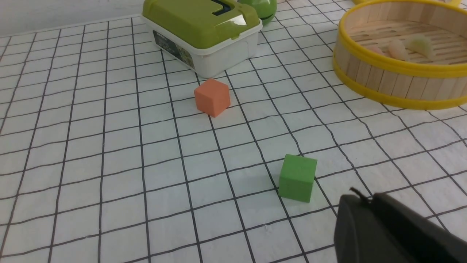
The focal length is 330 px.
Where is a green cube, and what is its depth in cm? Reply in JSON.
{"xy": [299, 166], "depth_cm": 34.8}
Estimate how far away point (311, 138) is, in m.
0.424
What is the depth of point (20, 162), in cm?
42.6
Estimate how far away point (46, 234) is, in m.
0.347
